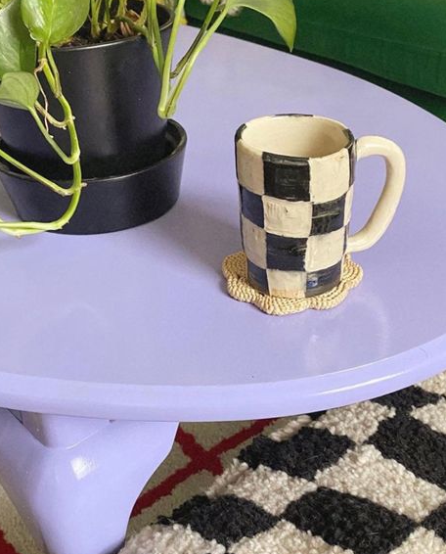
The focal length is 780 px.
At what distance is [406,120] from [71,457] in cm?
49

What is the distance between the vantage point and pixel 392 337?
0.54 meters

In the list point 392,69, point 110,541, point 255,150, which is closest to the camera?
point 255,150

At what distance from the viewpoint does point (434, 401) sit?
0.88 metres

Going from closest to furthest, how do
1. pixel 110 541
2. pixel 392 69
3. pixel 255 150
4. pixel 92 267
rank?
pixel 255 150, pixel 92 267, pixel 110 541, pixel 392 69

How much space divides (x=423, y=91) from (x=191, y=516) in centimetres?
101

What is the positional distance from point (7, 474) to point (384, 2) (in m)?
1.13

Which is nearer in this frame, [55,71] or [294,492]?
[55,71]

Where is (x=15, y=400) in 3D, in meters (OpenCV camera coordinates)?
(-0.13, 0.08, 0.51)

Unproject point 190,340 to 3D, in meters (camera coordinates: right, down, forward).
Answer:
(-0.02, 0.04, 0.55)

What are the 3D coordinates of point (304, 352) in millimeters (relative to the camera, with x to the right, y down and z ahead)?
(56, 52, 533)

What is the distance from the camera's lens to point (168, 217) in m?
0.69

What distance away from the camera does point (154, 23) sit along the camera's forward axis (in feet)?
1.94

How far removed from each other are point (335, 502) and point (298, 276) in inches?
11.1

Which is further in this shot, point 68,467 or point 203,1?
point 203,1

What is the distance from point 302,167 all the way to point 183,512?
0.39m

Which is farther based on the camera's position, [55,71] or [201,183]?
[201,183]

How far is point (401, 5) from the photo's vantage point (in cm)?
143

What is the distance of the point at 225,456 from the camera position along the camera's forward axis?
3.49 feet

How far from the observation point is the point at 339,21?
4.93ft

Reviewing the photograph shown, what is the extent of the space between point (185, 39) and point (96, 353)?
2.22ft

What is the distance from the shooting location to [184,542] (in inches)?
27.6

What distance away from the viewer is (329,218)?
1.76 feet
